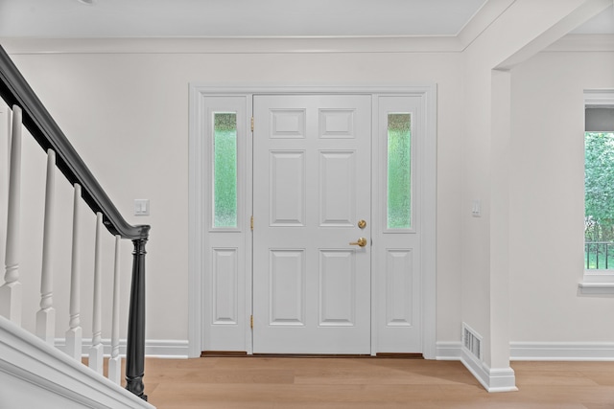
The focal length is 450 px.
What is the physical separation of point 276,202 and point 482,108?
1.64 metres

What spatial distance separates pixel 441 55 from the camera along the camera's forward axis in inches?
137

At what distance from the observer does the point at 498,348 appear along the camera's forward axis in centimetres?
297

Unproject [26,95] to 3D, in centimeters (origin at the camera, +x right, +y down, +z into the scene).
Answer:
(-70, -27, 111)

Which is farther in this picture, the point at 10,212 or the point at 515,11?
the point at 515,11

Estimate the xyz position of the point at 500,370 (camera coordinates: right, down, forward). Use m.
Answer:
(1.27, 1.09, 2.95)

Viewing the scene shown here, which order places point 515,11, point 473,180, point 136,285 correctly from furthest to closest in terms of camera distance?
point 473,180 → point 515,11 → point 136,285

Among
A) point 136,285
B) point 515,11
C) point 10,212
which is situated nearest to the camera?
point 10,212

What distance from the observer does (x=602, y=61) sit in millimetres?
3424

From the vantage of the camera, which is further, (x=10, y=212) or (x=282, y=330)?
(x=282, y=330)

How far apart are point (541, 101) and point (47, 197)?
342 centimetres

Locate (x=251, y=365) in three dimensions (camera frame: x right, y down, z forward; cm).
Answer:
(-41, 119, 332)

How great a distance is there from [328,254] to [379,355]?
88 cm

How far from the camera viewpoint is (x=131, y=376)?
6.19ft

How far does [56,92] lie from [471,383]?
374 centimetres

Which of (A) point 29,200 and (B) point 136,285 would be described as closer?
(B) point 136,285

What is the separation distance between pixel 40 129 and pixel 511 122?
10.6ft

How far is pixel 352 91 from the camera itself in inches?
137

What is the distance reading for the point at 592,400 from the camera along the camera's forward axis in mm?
2746

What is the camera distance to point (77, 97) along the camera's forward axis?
3508 millimetres

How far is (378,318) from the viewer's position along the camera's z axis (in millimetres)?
3504

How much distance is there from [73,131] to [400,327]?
9.75ft

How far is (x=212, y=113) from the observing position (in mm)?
3533
